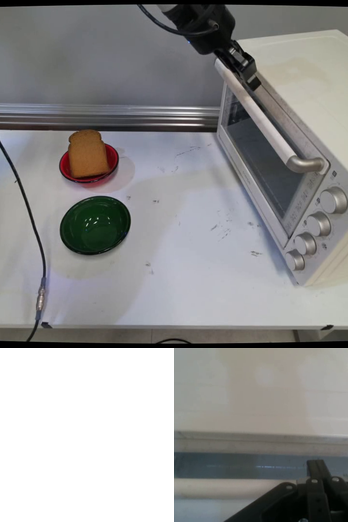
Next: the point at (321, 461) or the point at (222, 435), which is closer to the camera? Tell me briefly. The point at (321, 461) is closer to the camera.
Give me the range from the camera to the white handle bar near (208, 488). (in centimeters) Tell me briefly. Approximately 21.1 centimeters.
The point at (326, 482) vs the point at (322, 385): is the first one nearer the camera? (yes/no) Yes
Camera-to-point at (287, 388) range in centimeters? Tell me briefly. Estimated at 24.6 centimeters.
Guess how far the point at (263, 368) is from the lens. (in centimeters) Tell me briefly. It's roughly 25.6 centimeters from the lens.
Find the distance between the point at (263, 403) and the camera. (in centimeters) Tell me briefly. Its depth is about 23.7 centimeters.
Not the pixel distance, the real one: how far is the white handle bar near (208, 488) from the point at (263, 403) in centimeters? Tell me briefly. roughly 9.6 centimeters
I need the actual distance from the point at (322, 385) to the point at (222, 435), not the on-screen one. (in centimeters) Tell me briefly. Close to 11.8 centimeters.
